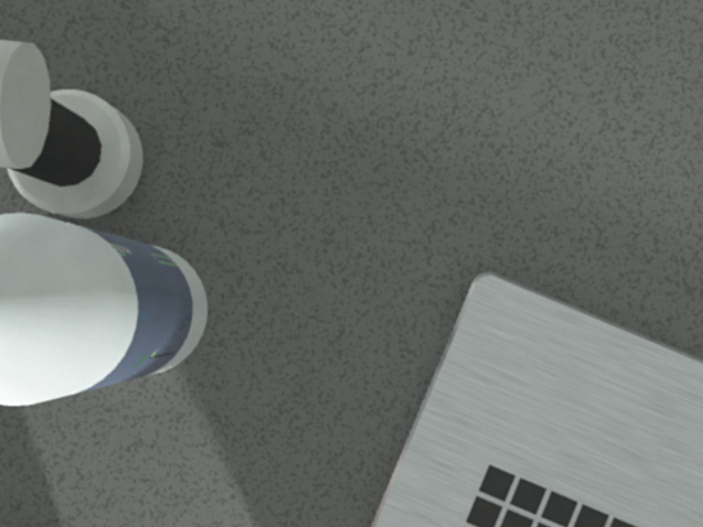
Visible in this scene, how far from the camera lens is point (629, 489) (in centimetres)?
54.2

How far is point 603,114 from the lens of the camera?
56.5cm

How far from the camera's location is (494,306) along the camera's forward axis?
55.1 centimetres

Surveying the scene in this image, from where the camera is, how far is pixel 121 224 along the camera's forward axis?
57.6 centimetres

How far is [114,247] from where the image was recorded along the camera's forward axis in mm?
425

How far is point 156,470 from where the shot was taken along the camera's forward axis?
568 mm

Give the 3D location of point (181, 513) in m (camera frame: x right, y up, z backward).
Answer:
(-0.099, -0.145, -0.566)

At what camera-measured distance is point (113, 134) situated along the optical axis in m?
0.543

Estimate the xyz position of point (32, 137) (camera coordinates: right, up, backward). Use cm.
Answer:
(-13.7, 5.4, -42.4)

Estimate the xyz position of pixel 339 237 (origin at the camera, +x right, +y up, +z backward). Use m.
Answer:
(-0.007, 0.015, -0.569)

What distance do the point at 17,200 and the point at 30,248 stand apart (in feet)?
0.770

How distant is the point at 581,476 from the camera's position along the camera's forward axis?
1.782 ft

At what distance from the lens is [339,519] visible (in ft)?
1.841
